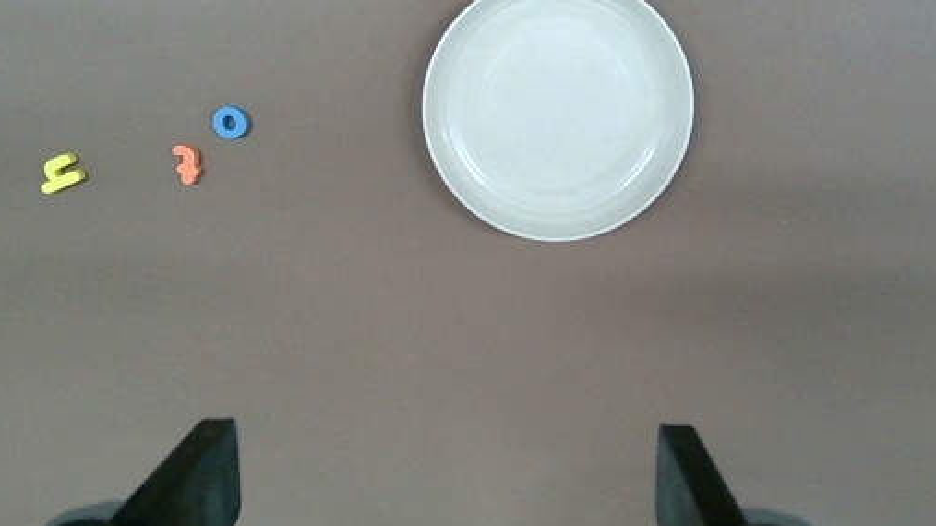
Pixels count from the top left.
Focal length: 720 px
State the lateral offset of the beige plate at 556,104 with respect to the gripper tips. right 57 millimeters
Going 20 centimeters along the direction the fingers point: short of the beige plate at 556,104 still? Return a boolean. true
